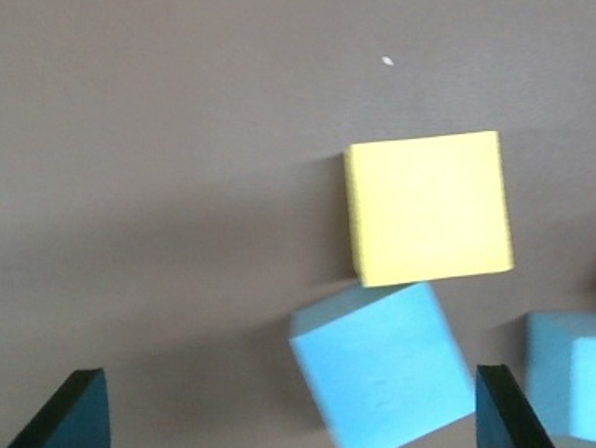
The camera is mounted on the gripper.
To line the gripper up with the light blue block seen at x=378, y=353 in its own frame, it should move 0.031 m to the right and 0.037 m down.
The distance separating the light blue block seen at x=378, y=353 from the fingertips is 0.106 m.
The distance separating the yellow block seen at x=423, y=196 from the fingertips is 0.117 m.
